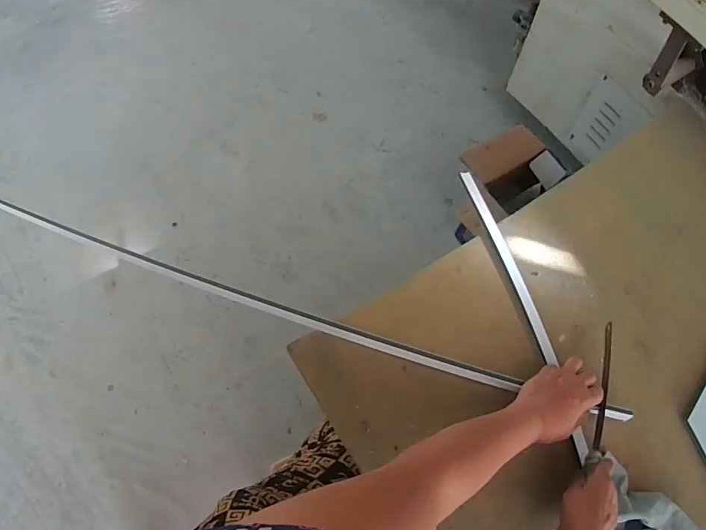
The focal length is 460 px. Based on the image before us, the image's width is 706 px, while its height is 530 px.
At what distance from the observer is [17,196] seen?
1180 mm

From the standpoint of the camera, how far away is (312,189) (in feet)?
4.62

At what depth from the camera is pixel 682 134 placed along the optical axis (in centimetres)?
96.5

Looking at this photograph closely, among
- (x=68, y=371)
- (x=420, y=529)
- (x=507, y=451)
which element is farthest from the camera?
(x=68, y=371)

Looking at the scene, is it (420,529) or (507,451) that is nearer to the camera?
(420,529)

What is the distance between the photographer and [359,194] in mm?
1424

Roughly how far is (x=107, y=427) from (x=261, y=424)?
0.38m

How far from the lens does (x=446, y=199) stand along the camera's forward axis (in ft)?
4.80

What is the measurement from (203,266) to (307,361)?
2.522 feet

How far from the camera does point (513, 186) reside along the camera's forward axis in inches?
50.74

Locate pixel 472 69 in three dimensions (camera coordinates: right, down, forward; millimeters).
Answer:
(572, -863, 1906)

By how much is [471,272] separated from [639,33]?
3.717 ft

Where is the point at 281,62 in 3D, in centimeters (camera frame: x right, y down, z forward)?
(-26.3, -80.8, 170.2)

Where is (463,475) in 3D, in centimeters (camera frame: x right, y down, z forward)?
(9.1, 16.1, 32.5)

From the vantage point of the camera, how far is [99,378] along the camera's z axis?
100.3cm

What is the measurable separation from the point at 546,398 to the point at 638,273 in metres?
0.34

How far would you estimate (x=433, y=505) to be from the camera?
278mm

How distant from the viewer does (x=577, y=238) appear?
27.23 inches

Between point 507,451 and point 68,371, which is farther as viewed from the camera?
point 68,371

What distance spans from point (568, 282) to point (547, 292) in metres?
0.05

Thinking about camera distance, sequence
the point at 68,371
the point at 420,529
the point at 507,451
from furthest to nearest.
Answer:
the point at 68,371 > the point at 507,451 > the point at 420,529

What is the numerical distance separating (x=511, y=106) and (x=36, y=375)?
2019 millimetres
